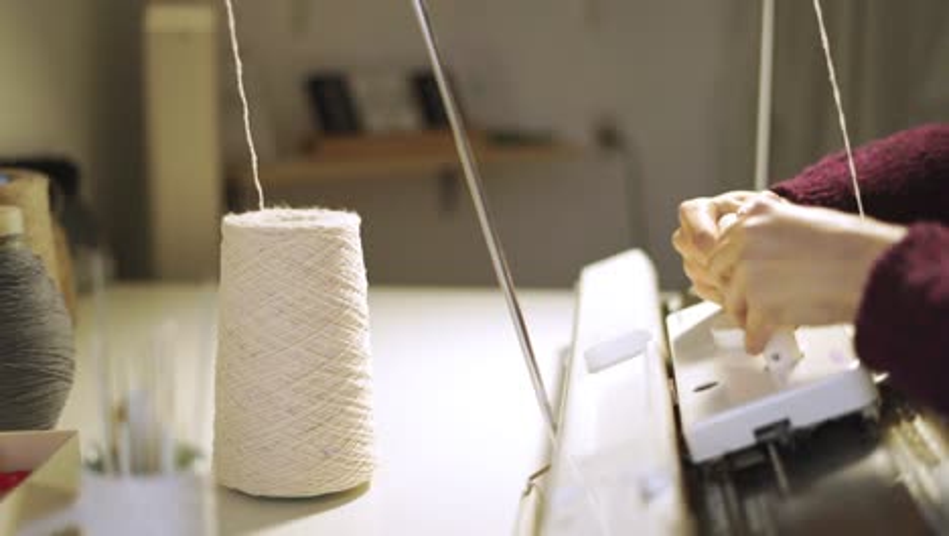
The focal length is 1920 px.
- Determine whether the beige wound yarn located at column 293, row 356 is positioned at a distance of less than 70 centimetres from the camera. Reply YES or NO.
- NO
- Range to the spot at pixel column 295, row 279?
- Approx. 116.4 centimetres
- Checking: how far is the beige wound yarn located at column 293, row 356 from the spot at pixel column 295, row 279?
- Approx. 4.7 centimetres
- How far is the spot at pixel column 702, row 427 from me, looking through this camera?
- Approx. 109.4 centimetres
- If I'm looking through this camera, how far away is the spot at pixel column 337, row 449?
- Approx. 119.2 centimetres
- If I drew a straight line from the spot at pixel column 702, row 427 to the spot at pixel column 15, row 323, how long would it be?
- Approx. 44.0 centimetres
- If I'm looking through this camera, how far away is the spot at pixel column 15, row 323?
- Approx. 121.2 centimetres
